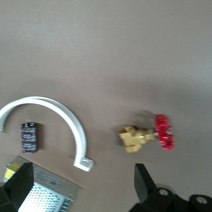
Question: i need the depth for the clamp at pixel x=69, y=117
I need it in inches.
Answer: 10.4 inches

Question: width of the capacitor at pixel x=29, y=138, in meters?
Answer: 0.027 meters

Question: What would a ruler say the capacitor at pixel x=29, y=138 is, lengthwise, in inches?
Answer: 2.0 inches

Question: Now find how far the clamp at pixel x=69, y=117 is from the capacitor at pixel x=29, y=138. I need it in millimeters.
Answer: 78 millimeters

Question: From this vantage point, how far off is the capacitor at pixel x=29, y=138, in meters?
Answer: 0.280 meters

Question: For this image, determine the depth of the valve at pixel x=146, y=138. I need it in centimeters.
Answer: 25.2 centimeters

